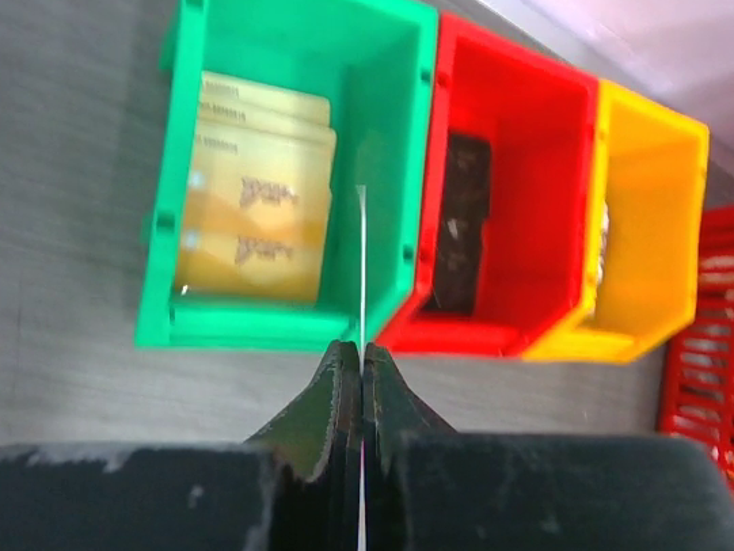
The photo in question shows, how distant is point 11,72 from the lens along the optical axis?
25.1cm

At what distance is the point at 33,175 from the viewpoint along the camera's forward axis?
25.5 centimetres

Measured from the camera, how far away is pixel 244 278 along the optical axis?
11.47 inches

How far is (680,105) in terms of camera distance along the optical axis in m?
0.501

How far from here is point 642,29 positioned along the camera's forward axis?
16.36 inches

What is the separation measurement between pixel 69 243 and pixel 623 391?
43.6 cm

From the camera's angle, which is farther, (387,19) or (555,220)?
(555,220)

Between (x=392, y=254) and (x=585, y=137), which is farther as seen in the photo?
(x=585, y=137)

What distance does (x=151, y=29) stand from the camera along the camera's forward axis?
278 millimetres

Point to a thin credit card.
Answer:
(364, 262)

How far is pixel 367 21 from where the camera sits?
266 mm

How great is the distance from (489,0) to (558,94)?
11.2cm

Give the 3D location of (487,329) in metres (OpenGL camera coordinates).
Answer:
(0.075, -0.034, -0.331)

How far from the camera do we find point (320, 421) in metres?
0.088

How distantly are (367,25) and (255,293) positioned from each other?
0.496 feet

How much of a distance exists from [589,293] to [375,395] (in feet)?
0.836

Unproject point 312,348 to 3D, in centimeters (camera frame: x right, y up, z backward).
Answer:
(-2.9, -3.9, -28.4)

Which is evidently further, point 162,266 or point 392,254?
point 392,254
